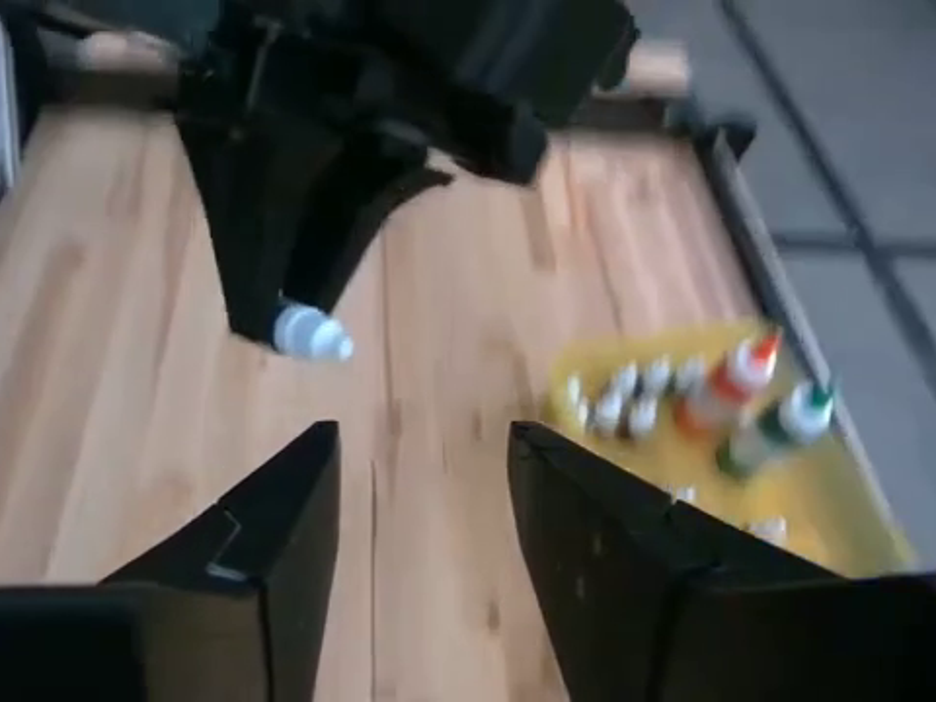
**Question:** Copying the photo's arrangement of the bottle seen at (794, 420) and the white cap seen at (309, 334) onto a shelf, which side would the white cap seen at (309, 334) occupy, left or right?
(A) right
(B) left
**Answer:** B

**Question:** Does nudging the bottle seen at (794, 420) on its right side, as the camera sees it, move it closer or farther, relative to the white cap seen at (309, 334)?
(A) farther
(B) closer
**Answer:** B

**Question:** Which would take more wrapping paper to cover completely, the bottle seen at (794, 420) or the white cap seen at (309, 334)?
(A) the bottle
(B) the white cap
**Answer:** A

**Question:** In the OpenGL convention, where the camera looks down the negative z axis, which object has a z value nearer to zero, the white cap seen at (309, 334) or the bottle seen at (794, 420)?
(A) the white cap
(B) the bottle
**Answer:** A

